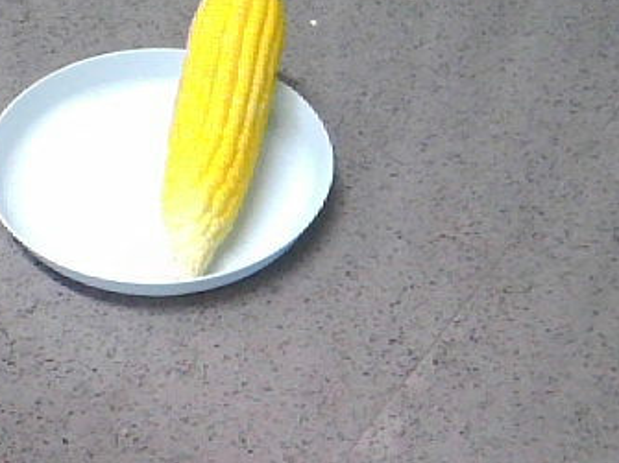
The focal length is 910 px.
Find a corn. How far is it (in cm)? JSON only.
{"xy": [235, 34], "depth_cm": 47.6}
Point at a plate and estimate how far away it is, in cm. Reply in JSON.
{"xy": [74, 152], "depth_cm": 50.5}
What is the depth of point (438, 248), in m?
0.471
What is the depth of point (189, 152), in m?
0.450
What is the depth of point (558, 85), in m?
0.555
